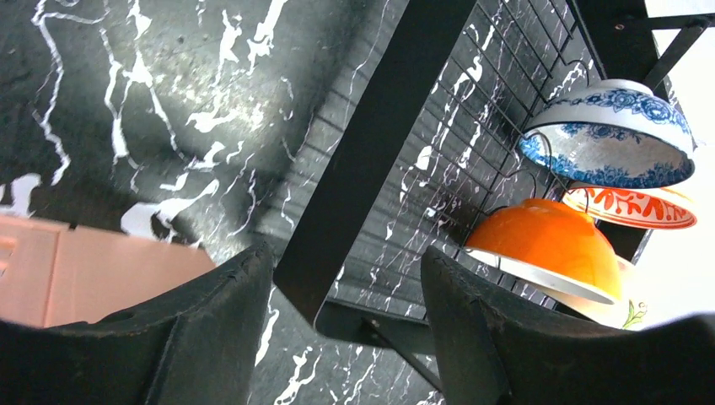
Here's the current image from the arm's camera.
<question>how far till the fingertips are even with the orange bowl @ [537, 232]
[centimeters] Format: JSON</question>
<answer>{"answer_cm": 7.2}</answer>
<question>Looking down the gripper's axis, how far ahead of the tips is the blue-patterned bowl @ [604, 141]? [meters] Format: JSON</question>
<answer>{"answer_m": 0.167}</answer>
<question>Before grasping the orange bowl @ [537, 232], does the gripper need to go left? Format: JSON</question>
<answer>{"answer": false}</answer>
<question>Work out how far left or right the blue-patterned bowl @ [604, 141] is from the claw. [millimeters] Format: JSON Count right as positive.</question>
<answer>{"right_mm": 227}</answer>
